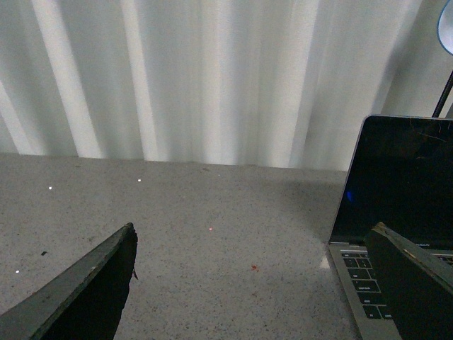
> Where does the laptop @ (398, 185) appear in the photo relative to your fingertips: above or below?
Above.
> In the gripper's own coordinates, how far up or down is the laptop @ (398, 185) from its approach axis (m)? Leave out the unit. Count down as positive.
0.134
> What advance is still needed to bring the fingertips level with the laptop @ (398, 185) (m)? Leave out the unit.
0.244
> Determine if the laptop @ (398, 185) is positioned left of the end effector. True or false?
False.
